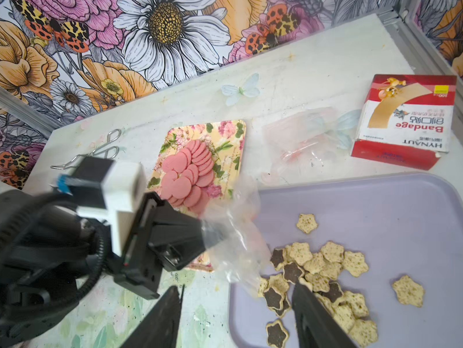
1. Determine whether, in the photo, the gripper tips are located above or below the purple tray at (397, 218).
below
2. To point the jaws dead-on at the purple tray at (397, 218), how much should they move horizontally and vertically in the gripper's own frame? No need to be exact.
22 cm right, 8 cm down
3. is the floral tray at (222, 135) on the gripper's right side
no
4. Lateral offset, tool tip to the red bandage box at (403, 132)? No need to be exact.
24 cm right
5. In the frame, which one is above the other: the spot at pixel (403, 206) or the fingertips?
the spot at pixel (403, 206)
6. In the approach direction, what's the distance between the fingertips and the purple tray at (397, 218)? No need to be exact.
16 cm
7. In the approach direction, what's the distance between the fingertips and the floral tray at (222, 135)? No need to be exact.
37 cm
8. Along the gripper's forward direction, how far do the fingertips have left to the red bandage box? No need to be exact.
22 cm
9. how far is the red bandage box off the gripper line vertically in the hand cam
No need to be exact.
2 cm up
